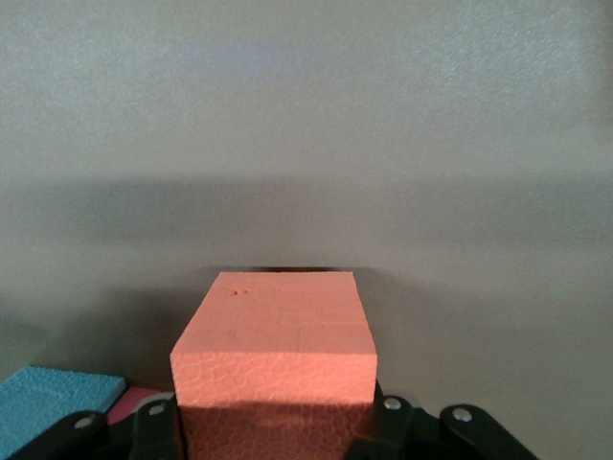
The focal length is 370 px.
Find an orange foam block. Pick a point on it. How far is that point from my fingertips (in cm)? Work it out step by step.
Where the fingertips would meet: pixel (284, 366), depth: about 16.4 cm
Orange foam block: pixel (273, 359), depth: about 10.4 cm
Ahead = object depth - fingertip depth = 10.4 - 16.4 = -6.0 cm
Right of the fingertips: about 0.1 cm
Down from the fingertips: about -2.4 cm
Distance = sqrt(ahead^2 + right^2 + down^2) = sqrt((-6.0)^2 + 0.1^2 + (-2.4)^2) = 6.5 cm
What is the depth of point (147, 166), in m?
0.175
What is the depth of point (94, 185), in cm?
18.0
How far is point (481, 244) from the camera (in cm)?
17.2
